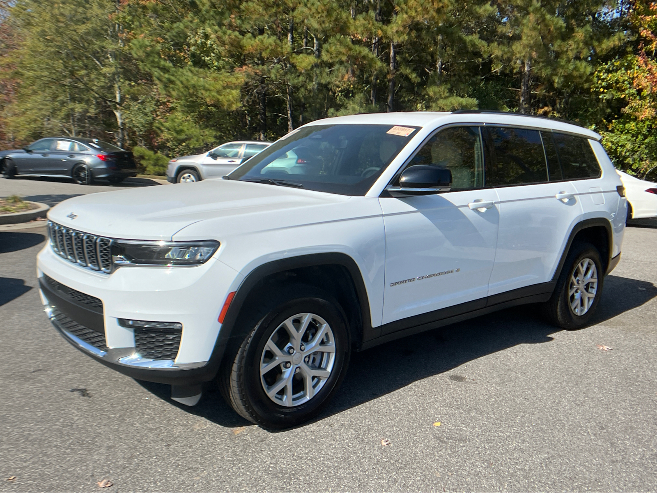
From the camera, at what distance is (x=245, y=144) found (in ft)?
53.0

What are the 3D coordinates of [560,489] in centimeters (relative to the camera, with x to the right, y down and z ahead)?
(118, 123, 285)

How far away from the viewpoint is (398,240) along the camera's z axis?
364 cm

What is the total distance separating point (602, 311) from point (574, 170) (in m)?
1.76

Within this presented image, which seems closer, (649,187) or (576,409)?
(576,409)

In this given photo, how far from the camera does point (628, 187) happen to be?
12211 millimetres

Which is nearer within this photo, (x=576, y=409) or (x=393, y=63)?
(x=576, y=409)

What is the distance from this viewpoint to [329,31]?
18656 millimetres

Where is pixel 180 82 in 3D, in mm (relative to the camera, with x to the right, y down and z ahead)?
(-5232, -5798, 19875)

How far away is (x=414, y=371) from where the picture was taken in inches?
167

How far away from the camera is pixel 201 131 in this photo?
71.9 ft

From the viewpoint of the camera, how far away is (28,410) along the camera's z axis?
3424mm

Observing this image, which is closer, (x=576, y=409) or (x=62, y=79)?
(x=576, y=409)

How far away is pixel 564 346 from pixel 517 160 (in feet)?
5.50

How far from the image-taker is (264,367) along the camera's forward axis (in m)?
3.19

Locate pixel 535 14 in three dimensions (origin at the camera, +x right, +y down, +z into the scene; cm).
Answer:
(653, -732, 1772)

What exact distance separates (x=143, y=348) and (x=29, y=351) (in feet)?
6.39

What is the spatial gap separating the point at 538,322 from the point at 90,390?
13.4 ft

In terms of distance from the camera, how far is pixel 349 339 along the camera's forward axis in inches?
140

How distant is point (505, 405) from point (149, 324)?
2344 millimetres

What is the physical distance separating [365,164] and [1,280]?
183 inches

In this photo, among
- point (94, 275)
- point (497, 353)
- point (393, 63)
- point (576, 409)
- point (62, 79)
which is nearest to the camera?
point (94, 275)

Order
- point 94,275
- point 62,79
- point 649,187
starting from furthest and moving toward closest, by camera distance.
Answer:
point 62,79
point 649,187
point 94,275
